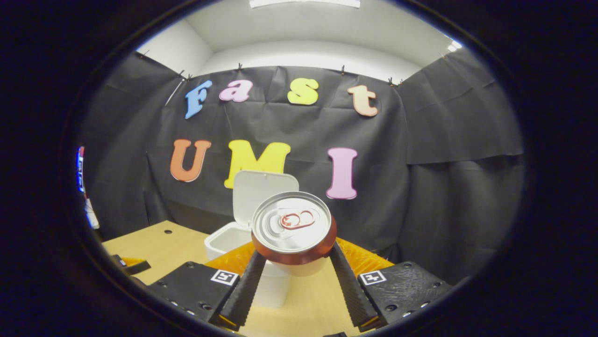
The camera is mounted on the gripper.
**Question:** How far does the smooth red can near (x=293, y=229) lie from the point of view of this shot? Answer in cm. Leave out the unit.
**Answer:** 9.9

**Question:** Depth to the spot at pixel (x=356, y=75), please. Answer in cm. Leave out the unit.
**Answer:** 80.8

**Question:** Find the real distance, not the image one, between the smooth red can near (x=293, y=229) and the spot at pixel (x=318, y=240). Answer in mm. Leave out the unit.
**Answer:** 20

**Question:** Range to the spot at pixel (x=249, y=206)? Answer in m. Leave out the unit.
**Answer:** 0.424

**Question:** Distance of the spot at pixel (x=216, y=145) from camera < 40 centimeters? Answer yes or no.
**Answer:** no

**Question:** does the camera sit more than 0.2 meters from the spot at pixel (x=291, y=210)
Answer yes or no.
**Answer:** no

